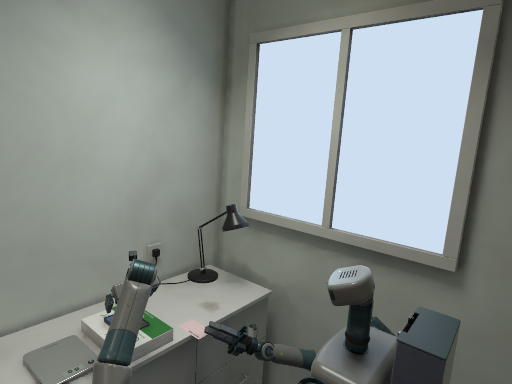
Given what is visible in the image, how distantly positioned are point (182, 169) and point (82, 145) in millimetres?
528

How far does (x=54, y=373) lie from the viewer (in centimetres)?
102.8

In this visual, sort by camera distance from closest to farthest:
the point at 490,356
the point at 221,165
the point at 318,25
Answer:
the point at 490,356 → the point at 318,25 → the point at 221,165

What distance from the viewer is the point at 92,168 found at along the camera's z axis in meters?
1.389

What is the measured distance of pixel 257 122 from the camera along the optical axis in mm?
1779

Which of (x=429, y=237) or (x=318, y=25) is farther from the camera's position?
(x=318, y=25)

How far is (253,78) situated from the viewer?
173.5 centimetres

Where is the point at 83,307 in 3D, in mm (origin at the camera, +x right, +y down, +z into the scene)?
(-763, 511, 1452)

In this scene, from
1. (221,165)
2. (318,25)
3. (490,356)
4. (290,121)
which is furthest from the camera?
(221,165)

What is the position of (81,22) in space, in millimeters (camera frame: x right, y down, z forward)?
(-675, -656, 1271)

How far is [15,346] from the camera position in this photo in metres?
1.166

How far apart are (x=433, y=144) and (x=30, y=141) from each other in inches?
59.21

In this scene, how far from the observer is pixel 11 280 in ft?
4.006

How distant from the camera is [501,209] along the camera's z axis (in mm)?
1153

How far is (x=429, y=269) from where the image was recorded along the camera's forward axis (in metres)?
1.315

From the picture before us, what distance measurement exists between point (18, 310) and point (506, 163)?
6.096 feet

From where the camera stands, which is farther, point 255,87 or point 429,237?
point 255,87

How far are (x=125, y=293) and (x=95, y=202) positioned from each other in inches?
27.43

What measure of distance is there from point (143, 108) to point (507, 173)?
1483mm

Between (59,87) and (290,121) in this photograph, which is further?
(290,121)

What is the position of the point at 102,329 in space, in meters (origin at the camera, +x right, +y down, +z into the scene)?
(-0.567, 0.508, 1.213)

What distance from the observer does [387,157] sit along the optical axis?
4.488 ft

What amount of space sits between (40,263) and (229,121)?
1.165 metres
